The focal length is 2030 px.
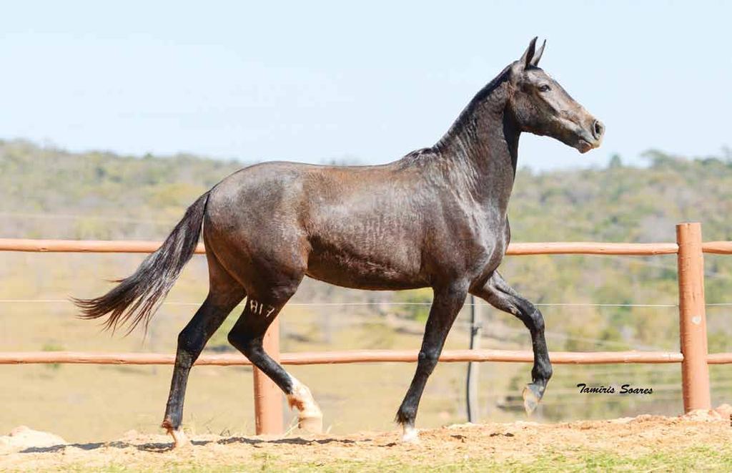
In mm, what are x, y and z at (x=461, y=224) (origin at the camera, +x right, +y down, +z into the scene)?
(537, -68, 11437)

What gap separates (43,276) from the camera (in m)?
51.9

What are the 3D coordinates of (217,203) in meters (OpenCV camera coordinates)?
(-0.82, -0.18, 11.21)

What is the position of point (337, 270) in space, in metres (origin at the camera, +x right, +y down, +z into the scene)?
(-0.16, 0.19, 11.45)

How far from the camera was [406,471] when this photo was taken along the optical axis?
987 cm

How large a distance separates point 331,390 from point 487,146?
33312 mm

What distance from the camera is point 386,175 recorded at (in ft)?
38.5

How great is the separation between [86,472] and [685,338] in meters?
5.36

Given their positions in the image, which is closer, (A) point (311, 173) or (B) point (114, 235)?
(A) point (311, 173)

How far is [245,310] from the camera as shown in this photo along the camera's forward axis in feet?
38.2

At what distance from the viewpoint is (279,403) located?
1362cm

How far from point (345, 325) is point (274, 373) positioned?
34271 mm

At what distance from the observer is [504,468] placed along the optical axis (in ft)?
32.7

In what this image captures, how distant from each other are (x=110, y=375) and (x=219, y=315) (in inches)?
1352

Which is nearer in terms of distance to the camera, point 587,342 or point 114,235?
point 587,342

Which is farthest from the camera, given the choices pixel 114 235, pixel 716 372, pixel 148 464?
pixel 114 235

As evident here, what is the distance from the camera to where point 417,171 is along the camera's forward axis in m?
11.8

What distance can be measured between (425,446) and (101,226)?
56750 millimetres

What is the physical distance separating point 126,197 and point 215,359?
219ft

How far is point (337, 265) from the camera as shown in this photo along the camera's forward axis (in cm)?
1141

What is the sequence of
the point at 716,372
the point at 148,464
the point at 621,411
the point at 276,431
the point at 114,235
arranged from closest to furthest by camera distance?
the point at 148,464 < the point at 276,431 < the point at 621,411 < the point at 716,372 < the point at 114,235

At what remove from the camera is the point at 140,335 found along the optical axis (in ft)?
154

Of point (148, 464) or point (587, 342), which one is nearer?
point (148, 464)
